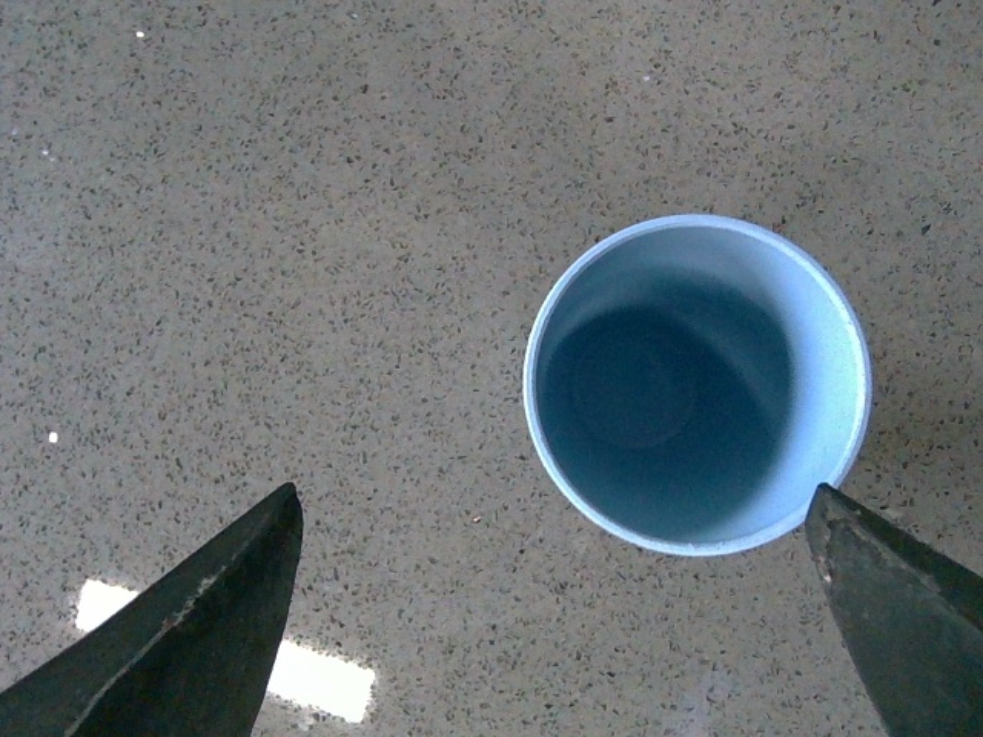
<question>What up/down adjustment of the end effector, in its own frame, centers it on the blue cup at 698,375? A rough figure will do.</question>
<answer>The gripper's vertical error to the blue cup at 698,375, expressed in its own frame, is 5 cm down.</answer>
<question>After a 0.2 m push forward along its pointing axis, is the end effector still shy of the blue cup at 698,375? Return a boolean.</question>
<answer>False</answer>
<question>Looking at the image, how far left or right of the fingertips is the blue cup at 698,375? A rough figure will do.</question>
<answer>The TCP must translate sideways to align with the blue cup at 698,375, by 7 cm right.</answer>
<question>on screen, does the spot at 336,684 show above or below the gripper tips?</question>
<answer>The spot at 336,684 appears below the gripper tips in the image.</answer>
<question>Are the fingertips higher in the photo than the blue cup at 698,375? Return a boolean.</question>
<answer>False.</answer>
